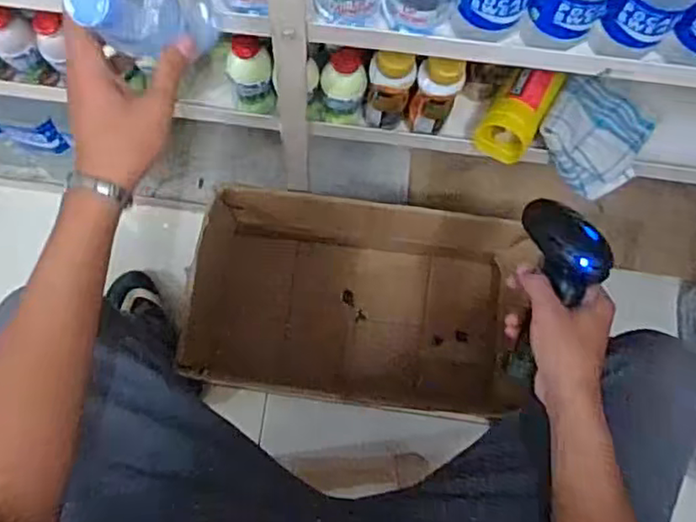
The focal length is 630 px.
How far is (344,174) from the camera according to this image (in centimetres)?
117.5

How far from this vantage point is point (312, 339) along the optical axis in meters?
1.144

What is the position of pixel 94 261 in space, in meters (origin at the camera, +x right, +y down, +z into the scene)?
(-0.180, 0.000, 0.441)

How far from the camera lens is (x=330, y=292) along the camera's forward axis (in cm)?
114.0

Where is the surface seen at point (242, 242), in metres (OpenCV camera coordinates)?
(-0.181, -0.031, 1.077)

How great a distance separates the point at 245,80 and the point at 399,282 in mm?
534

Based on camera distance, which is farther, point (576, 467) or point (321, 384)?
point (321, 384)

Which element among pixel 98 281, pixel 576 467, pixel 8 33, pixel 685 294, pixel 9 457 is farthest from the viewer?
pixel 685 294

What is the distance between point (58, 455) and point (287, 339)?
2.356 feet

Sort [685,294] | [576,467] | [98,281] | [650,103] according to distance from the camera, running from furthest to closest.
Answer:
[685,294], [650,103], [576,467], [98,281]

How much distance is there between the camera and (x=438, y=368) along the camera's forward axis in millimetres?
1162

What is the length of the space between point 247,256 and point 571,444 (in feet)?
2.254

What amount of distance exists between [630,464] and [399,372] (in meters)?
0.590

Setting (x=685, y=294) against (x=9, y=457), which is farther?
(x=685, y=294)

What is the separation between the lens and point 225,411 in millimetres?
1054

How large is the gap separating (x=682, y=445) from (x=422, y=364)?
59.9 centimetres

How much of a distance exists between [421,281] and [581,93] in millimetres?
454

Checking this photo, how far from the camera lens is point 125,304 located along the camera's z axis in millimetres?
1070

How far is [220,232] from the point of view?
1.065 metres

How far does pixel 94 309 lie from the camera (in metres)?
0.448

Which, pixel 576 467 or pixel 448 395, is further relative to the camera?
pixel 448 395

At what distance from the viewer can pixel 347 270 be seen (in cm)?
113.5

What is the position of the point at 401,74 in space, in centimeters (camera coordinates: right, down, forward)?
(5.7, -20.0, 68.3)
